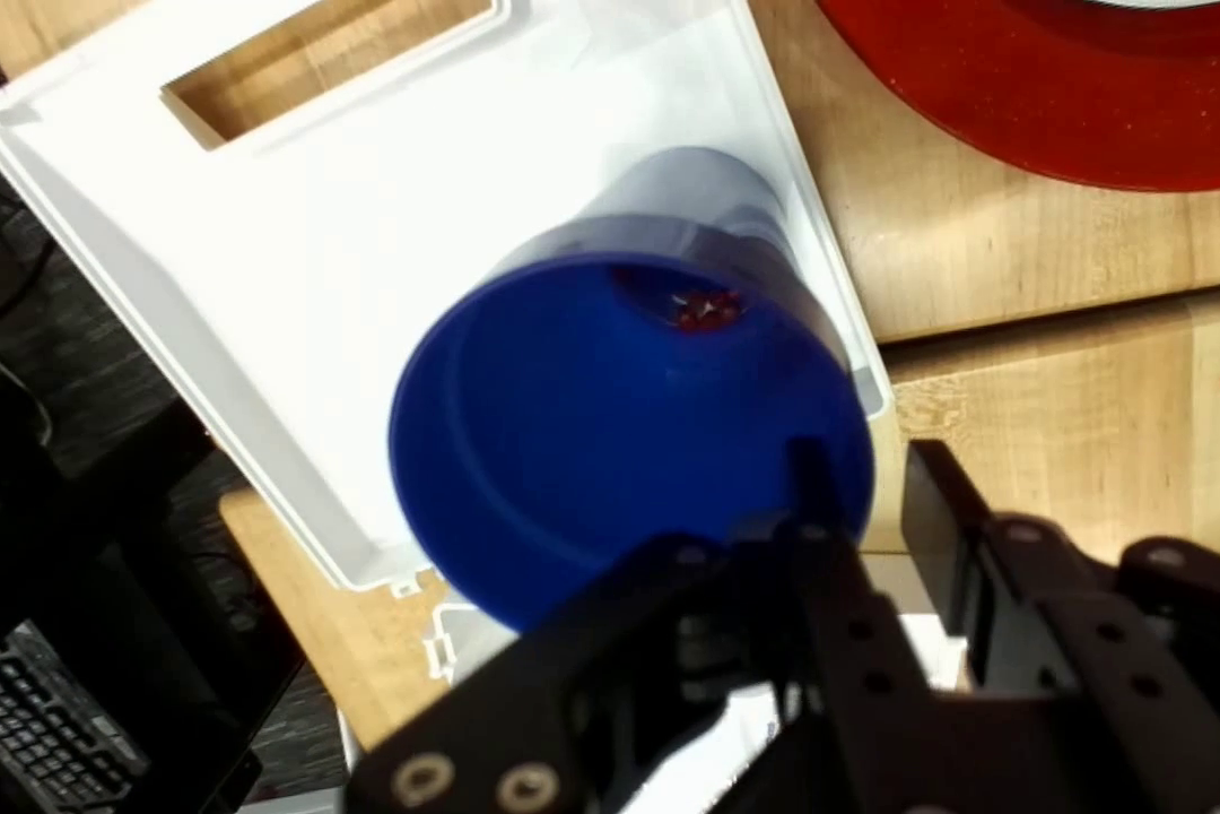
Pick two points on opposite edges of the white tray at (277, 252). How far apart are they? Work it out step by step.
Physical size ≈ 23.5 cm
Edge pixels: (139, 341), (785, 111)
Size in pixels = sqrt((785 - 139)^2 + (341 - 111)^2) = 686 px
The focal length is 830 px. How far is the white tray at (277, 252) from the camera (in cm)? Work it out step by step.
Depth = focal length * physical size / size in pixels = 830 * 23.5 / 686 = 28.4 cm
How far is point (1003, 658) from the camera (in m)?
0.118
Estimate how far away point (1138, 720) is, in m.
0.081
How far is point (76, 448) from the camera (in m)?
1.546
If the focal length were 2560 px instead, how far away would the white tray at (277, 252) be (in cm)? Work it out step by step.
Depth = focal length * physical size / size in pixels = 2560 * 23.5 / 686 = 87.7 cm
